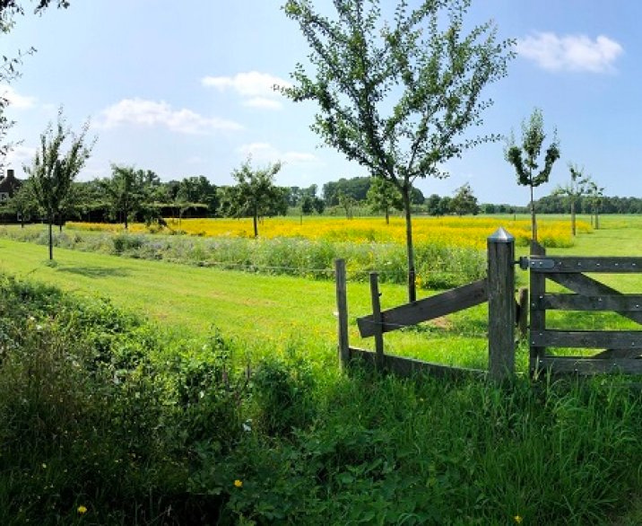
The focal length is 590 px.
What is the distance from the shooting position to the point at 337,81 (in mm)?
11734

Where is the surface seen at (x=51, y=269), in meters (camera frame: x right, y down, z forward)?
(-9.50, 0.24, 20.91)

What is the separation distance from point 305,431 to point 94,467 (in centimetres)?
211

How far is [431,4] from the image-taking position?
38.8ft

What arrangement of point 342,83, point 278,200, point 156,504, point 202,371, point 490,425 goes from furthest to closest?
point 278,200
point 342,83
point 202,371
point 490,425
point 156,504

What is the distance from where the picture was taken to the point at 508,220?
5300 centimetres

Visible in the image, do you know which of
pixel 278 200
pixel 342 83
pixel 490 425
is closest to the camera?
pixel 490 425

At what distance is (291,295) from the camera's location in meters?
14.4

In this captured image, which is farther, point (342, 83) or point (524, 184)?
point (524, 184)

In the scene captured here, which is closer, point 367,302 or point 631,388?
point 631,388

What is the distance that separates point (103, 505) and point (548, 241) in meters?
33.0

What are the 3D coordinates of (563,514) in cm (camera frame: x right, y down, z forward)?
(166, 172, 406)

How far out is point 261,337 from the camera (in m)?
9.59

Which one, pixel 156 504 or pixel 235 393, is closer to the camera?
pixel 156 504

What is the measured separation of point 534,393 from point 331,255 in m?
14.0

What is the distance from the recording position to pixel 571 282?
5469 millimetres

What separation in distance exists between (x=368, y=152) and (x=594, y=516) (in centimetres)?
895

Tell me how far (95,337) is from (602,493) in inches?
222

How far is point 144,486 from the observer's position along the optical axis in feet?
12.6

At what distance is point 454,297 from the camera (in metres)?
6.16

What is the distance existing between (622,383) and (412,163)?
7.59 m

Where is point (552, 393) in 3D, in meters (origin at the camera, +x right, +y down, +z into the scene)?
(2.05, 1.15, 5.23)

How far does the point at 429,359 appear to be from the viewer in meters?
7.65
